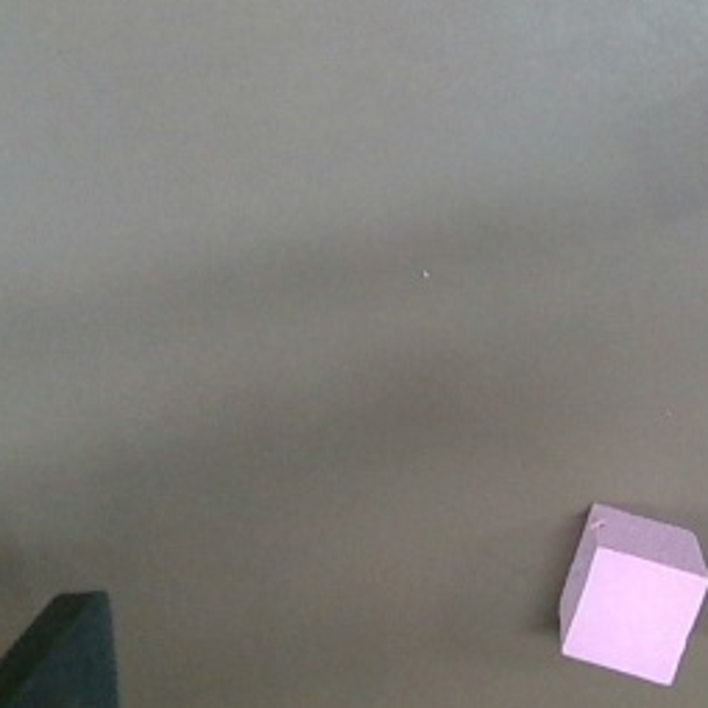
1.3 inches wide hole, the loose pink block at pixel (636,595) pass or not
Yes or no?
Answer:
No.
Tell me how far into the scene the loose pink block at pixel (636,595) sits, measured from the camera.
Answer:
About 54.1 centimetres.
